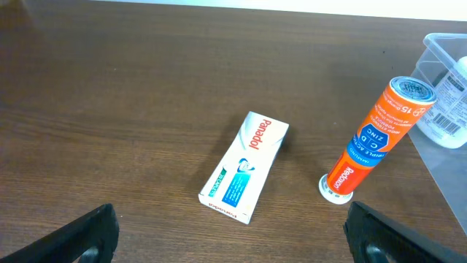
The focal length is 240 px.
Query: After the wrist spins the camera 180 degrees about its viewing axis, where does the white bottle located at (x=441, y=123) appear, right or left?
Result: Left.
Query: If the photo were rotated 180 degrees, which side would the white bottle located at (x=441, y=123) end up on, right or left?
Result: Left.
